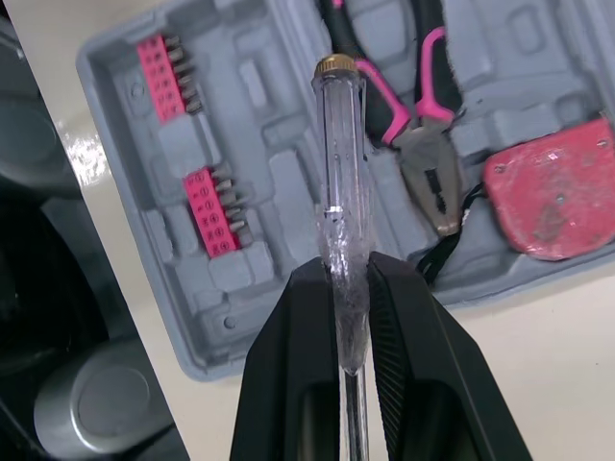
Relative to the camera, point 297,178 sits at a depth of 196 mm.
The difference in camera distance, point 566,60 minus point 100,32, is -48 mm.
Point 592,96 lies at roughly 175 mm from the camera.
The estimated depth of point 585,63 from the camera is 175 mm.
